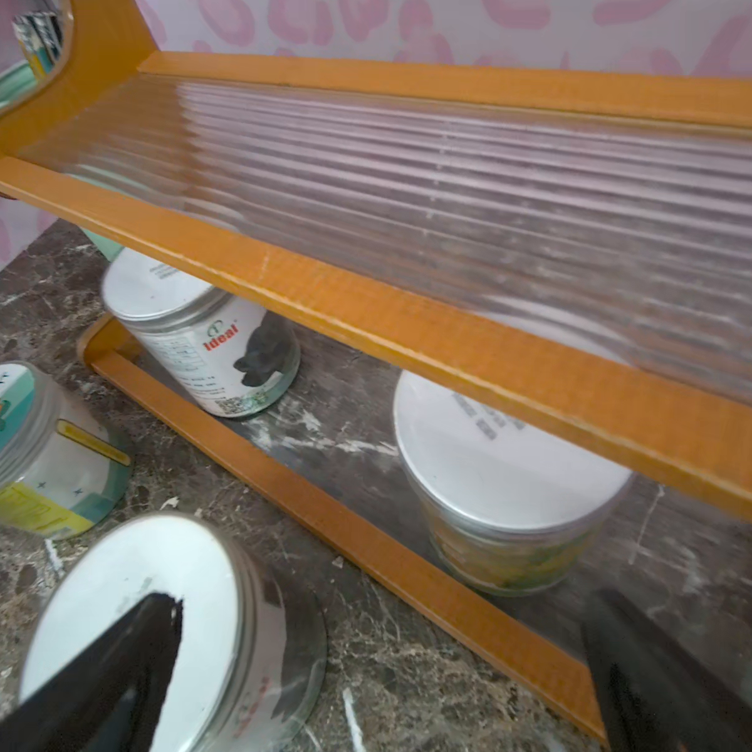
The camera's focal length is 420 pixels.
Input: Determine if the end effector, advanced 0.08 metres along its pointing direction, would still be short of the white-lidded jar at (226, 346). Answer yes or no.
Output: yes
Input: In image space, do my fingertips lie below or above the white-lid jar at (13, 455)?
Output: below
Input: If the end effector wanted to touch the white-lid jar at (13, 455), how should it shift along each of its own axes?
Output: left: 0.205 metres, then down: 0.054 metres, then forward: 0.129 metres
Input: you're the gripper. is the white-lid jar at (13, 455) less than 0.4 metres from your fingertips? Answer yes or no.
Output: yes
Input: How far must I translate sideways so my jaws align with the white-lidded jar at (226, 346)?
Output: left: 0.090 metres
